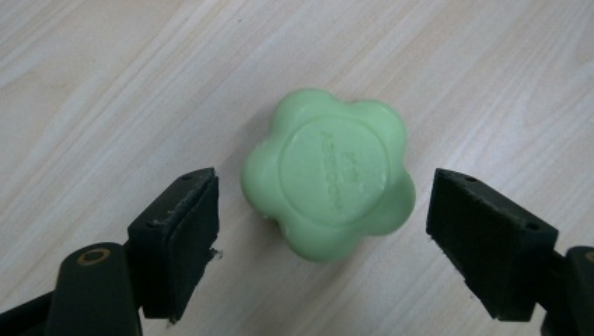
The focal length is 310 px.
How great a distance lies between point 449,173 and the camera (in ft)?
0.298

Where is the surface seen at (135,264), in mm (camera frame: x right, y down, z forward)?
(-35, 21, 66)

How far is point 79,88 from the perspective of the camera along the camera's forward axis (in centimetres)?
14.1

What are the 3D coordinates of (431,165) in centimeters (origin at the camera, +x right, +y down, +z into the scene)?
(6.3, -0.1, 14.3)

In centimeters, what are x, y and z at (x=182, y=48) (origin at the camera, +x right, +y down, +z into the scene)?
(-5.4, -5.7, 14.4)

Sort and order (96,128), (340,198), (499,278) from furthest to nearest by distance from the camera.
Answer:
(96,128) → (340,198) → (499,278)

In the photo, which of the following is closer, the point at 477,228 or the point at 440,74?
the point at 477,228

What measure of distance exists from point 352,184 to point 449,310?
0.280 ft

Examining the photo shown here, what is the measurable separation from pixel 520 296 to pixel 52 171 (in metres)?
0.178

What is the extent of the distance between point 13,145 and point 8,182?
1.7 centimetres

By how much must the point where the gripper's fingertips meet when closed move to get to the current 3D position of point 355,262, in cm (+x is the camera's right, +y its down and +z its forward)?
(1.7, 3.6, 2.5)

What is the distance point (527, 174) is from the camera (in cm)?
14.4

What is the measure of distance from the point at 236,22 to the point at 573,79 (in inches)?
6.61

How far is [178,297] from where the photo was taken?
2.73 inches

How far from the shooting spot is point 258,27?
0.479 ft

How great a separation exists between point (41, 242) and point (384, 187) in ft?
0.493

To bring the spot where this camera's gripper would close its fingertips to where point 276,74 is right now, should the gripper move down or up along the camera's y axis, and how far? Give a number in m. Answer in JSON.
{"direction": "up", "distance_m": 0.052}

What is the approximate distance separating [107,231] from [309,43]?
0.128 m

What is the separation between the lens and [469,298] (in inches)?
5.48

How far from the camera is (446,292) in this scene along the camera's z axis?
0.456ft

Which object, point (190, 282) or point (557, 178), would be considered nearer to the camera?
point (190, 282)

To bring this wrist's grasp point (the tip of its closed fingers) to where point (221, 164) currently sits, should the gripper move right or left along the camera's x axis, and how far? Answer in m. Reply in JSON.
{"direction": "left", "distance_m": 0.044}

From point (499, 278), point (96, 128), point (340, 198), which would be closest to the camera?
point (499, 278)

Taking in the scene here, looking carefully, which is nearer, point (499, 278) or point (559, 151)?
point (499, 278)

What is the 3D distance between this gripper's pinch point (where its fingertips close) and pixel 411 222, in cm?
5.4

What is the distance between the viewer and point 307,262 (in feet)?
0.453

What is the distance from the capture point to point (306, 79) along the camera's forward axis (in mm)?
145
